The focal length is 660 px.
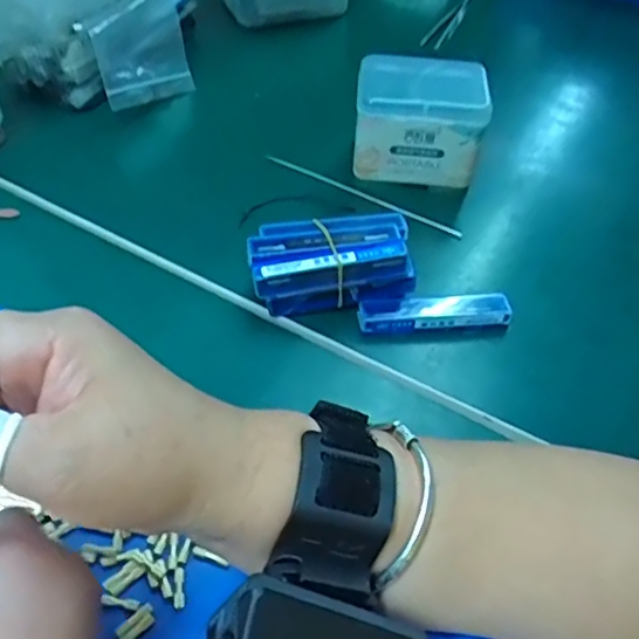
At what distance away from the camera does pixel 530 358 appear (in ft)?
1.294

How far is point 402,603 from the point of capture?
0.234 metres

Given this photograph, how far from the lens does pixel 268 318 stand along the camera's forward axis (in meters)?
0.399

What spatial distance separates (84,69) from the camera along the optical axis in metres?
0.514

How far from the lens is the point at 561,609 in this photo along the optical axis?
0.242 meters

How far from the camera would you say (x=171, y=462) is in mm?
198

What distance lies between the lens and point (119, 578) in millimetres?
290

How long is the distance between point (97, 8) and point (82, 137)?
0.101 meters

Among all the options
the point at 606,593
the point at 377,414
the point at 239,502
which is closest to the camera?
the point at 239,502

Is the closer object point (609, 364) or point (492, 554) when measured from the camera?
point (492, 554)

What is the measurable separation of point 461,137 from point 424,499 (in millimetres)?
299

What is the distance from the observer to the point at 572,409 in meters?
0.392

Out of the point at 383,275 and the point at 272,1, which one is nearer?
the point at 383,275

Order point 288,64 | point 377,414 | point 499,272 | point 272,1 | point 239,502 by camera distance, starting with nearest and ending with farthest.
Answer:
1. point 239,502
2. point 377,414
3. point 499,272
4. point 272,1
5. point 288,64

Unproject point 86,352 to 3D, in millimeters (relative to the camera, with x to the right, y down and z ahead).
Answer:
(-71, 10, 201)

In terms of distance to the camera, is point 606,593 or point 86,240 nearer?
point 606,593

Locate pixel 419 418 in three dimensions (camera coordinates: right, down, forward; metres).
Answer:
(0.054, 0.054, 0.361)

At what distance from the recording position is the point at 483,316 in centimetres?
39.8

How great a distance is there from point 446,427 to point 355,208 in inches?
7.22

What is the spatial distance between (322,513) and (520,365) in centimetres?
21.5

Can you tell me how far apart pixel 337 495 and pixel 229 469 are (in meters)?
0.037

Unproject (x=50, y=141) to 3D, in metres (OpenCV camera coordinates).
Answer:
(-0.222, -0.148, 0.549)

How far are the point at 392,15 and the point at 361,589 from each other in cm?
71.4
